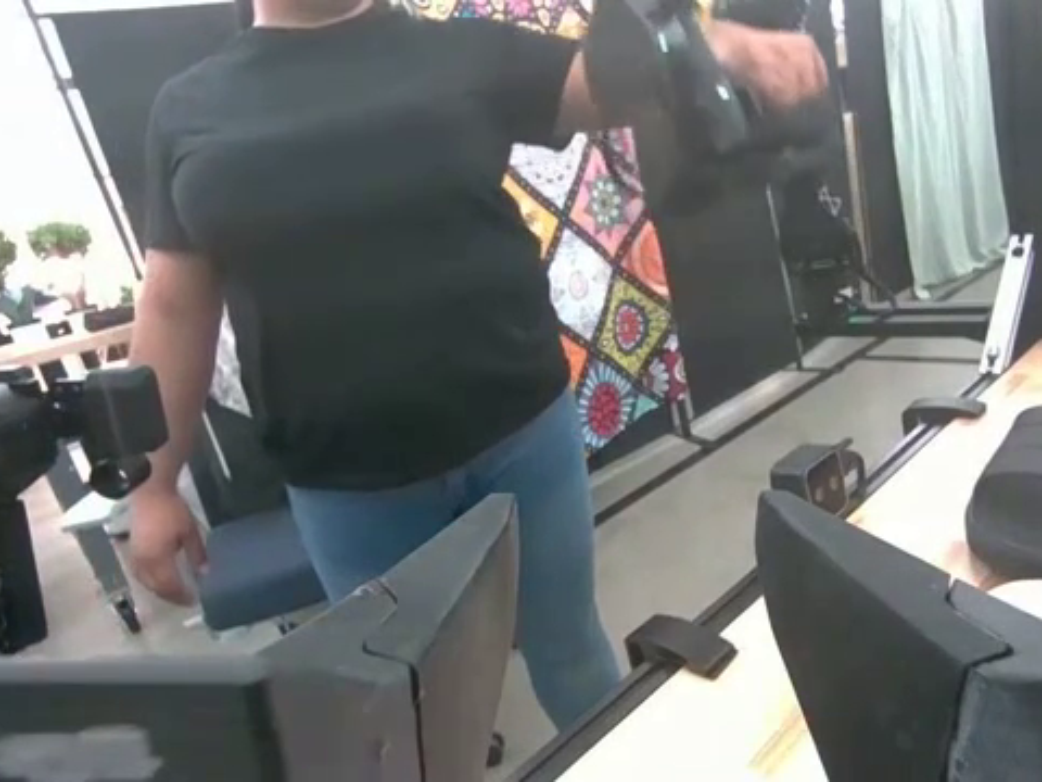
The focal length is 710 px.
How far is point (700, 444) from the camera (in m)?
2.888
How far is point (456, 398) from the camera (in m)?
0.715
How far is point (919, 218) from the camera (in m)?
3.508
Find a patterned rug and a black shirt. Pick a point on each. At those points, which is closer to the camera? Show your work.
Patterned rug: pixel (574, 185), depth ≈ 249.4 cm
Black shirt: pixel (333, 137), depth ≈ 62.6 cm
Comparison: 62.6 < 249.4
Answer: black shirt
